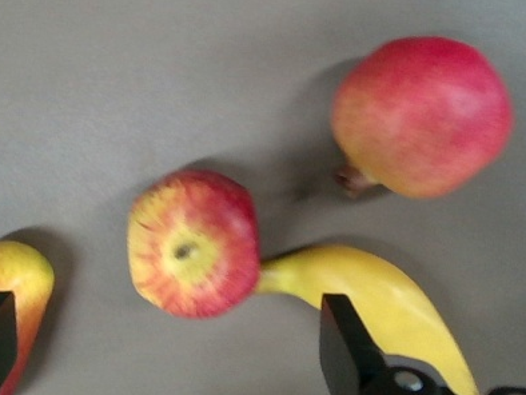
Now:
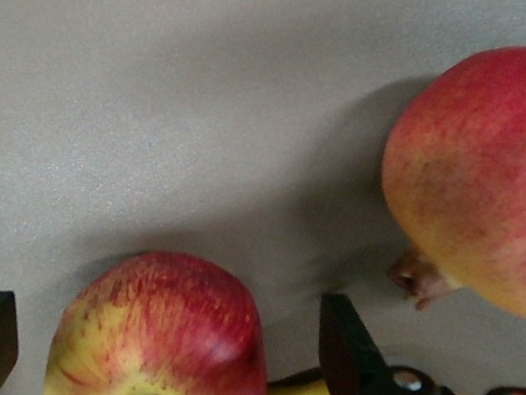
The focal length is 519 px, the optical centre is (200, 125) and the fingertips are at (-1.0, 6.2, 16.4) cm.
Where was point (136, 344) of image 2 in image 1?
[182, 208]
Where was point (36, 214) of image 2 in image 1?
[107, 149]
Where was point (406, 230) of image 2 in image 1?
[340, 146]
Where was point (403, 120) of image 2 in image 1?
[342, 82]
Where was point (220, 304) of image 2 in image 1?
[232, 190]
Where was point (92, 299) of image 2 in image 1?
[153, 188]
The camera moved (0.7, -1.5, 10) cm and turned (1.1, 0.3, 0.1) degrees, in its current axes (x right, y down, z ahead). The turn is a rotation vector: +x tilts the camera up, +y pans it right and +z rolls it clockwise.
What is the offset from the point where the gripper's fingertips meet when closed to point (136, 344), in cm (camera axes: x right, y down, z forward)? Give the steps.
Match in image 1: (182, 208)
Lens distortion: small
Without the rotation = (182, 208) rotated by (-1.1, -0.3, -0.1) degrees = (179, 218)
Parallax in y = 218 − 344 = -126 px
Pixels from centre = 218 − 125 = 93 px
Depth = (focal length × move down − pixels from centre × move ahead) ÷ parallax = (519 × (-1.5) − 93 × 10) ÷ (-126) = (-778.5 − 930) ÷ (-126) = -1708.5 ÷ (-126) = 13.6 cm
Right of the camera = (x − centre x) × depth ÷ focal length = (136 − 200) × 13.6 ÷ 519 = -1.7 cm
Down from the camera = (y − centre y) × depth ÷ focal length = (344 − 125) × 13.6 ÷ 519 = 5.7 cm
From the fingertips = (right, down, depth) − fingertips = (-1.7, 5.7, 13.6) − (-1.0, 6.2, 16.4) = (-0.7, -0.5, -2.8) cm
Would closing now pinch that exact spot? maybe
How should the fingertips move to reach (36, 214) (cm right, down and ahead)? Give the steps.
Match in image 1: (107, 149)
Lens distortion: small
Without the rotation = (107, 149) rotated by (-1.1, -0.3, -0.1) degrees = (104, 159)
Parallax in x = 104 − 36 = 68 px
Pixels from centre = 104 − 200 = -96 px
Depth = (focal length × move right − pixels from centre × move ahead) ÷ parallax = (519 × 0.7 − (-96) × 10) ÷ 68 = (363.3 − (-960)) ÷ 68 = 1323.3 ÷ 68 = 19.5 cm
Right of the camera = (x − centre x) × depth ÷ focal length = (36 − 200) × 19.5 ÷ 519 = -6.2 cm
Down from the camera = (y − centre y) × depth ÷ focal length = (214 − 125) × 19.5 ÷ 519 = 3.3 cm
From the fingertips = (right, down, depth) − fingertips = (-6.2, 3.3, 19.5) − (-1.0, 6.2, 16.4) = (-5.2, -2.9, 3.1) cm
Would closing now pinch that exact spot? no
